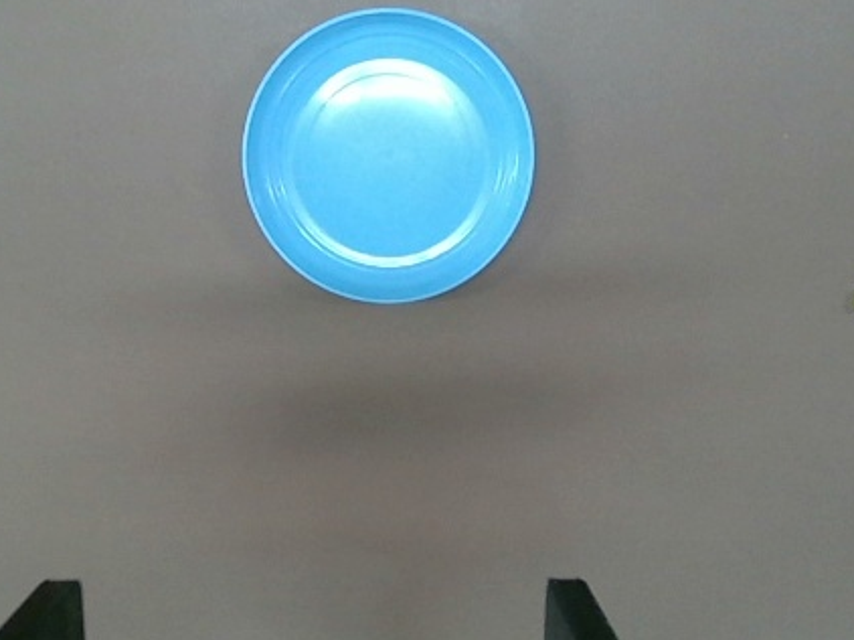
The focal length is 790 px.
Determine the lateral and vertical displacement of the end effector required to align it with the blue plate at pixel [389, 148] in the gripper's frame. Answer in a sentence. In the plane at right angles to the fingers, the tool must move to align with the blue plate at pixel [389, 148] by 2.6 centimetres right and 13.3 centimetres up.
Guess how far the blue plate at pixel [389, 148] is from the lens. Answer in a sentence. The camera sees the blue plate at pixel [389, 148] at a depth of 54.4 centimetres.
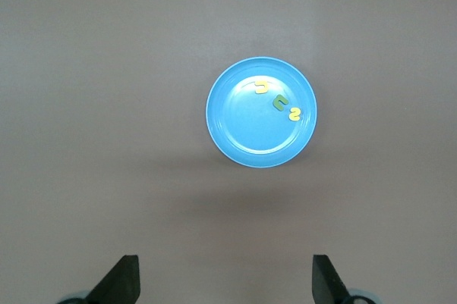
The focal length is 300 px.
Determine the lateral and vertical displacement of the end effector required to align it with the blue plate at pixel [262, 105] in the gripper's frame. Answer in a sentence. In the plane at right angles to the fingers, the tool must move to align with the blue plate at pixel [262, 105] by 4.1 centimetres right and 11.0 centimetres up.
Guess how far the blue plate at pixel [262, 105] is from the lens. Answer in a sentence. The camera sees the blue plate at pixel [262, 105] at a depth of 53.8 centimetres.
